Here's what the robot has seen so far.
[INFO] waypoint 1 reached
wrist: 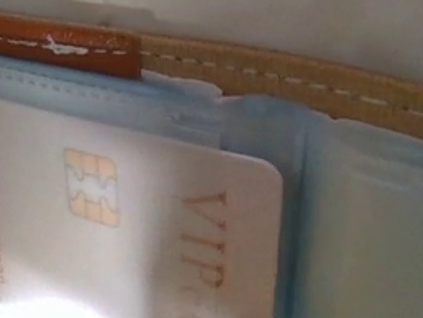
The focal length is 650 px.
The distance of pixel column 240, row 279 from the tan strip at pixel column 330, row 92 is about 2.9 centimetres.
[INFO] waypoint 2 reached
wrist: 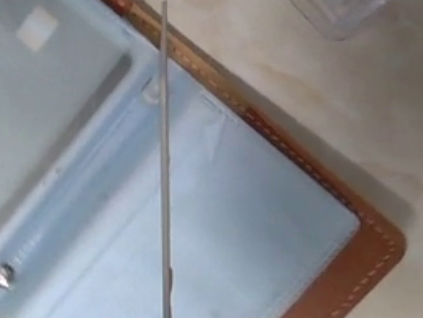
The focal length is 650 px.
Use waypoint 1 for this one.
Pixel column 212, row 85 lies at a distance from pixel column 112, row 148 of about 1.7 centimetres.
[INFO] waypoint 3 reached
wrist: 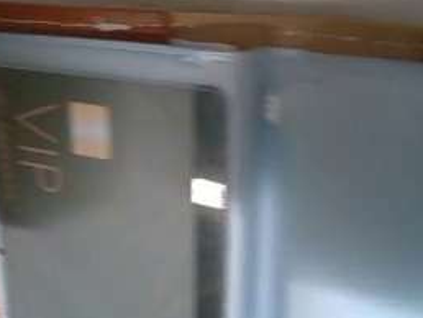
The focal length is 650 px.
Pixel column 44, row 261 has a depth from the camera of 13.9 centimetres.
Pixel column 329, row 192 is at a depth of 10.8 centimetres.
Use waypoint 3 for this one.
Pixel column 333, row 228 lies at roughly 11.0 centimetres from the camera.
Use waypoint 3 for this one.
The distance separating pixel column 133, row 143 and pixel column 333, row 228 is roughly 3.9 centimetres.
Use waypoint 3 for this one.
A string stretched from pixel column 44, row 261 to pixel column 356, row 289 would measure 6.6 centimetres.
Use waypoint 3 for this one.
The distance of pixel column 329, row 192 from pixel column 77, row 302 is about 6.2 centimetres.
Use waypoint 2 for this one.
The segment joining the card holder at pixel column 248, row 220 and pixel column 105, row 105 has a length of 5.0 centimetres.
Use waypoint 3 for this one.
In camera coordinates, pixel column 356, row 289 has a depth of 11.1 centimetres.
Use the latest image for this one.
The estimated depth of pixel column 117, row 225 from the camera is 12.7 centimetres.
